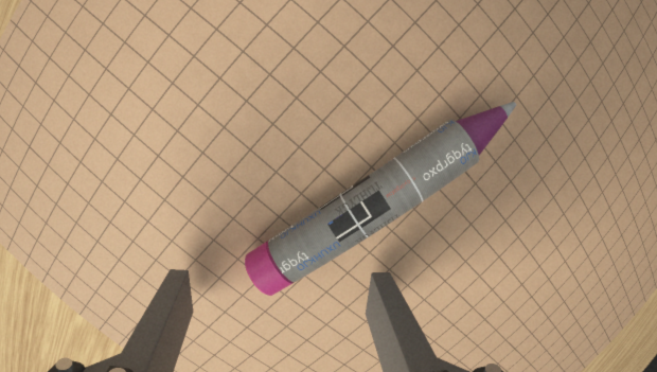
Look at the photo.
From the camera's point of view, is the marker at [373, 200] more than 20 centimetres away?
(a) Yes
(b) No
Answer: (b)
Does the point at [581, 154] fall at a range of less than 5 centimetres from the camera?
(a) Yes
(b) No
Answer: (b)
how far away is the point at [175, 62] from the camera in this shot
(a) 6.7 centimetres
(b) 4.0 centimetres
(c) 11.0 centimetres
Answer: (c)
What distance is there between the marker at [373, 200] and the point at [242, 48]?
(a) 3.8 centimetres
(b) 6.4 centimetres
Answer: (b)
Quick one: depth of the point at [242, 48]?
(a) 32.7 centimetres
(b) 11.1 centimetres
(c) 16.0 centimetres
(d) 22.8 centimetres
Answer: (b)
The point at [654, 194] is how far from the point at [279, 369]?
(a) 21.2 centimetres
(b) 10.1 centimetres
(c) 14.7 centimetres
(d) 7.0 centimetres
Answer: (a)
